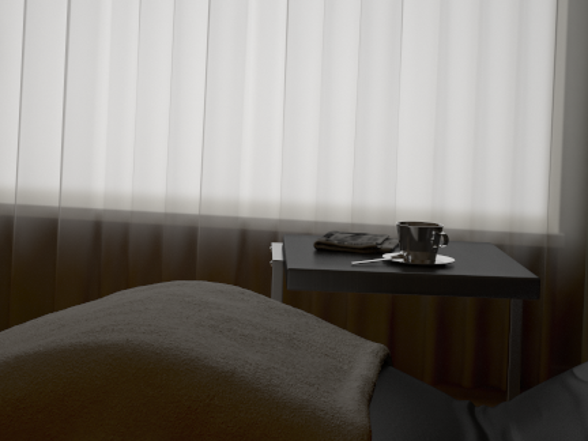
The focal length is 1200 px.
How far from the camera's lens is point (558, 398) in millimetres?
2067

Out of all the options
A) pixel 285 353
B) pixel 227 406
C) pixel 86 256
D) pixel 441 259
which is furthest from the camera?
pixel 86 256

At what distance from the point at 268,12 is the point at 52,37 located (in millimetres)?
666

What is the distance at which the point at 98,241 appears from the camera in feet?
11.9

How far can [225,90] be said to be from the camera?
3.49 metres

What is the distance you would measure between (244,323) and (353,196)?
1.52 meters

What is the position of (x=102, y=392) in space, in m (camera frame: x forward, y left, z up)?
(1.69, 0.27, -0.24)

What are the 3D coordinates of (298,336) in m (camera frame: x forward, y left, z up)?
(2.03, -0.01, -0.19)

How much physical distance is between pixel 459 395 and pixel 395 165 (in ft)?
2.27

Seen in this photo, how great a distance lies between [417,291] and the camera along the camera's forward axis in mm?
2410

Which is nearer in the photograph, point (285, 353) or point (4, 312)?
point (285, 353)

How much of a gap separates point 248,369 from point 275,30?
189 centimetres

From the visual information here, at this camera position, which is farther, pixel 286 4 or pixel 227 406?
pixel 286 4

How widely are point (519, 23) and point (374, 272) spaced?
4.07 ft

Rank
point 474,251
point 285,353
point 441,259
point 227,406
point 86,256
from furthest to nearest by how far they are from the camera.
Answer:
point 86,256, point 474,251, point 441,259, point 285,353, point 227,406

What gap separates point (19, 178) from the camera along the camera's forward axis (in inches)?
141

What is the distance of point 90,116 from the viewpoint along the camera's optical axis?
355cm

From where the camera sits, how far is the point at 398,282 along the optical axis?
94.7 inches

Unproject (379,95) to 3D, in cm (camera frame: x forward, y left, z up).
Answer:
(344, -24, 36)

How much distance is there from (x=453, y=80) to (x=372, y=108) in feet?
0.80

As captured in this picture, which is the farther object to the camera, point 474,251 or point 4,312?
point 4,312

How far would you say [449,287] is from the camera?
2.41m

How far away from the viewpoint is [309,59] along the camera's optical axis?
3466 mm
